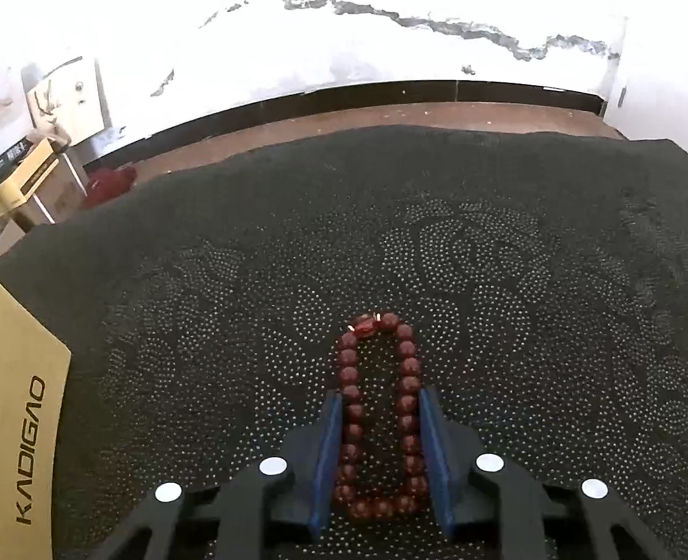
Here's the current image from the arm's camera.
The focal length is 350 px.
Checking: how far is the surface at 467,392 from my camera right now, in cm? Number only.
12.3
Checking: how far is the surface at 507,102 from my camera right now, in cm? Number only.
130.1
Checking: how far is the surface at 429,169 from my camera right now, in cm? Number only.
21.7
